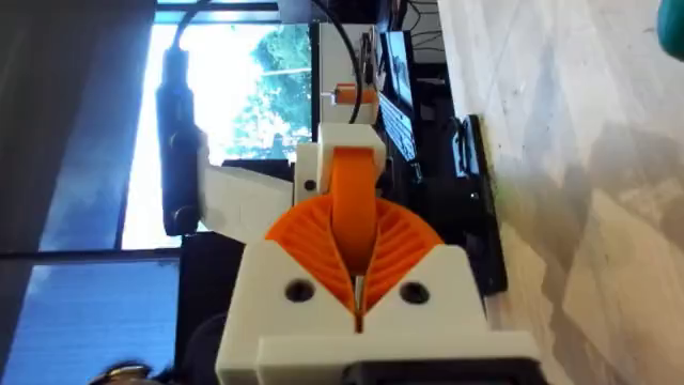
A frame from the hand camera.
* **closer one (point (29, 191), point (99, 24)):** point (29, 191)
* **shallower of point (277, 127) and point (16, 279):** point (16, 279)
* **point (74, 40) vs point (552, 286) nearer:** point (552, 286)
* **depth to point (221, 106) (meters):** 3.07
* **distance from point (74, 40) to point (99, 24) (meters):** 0.22
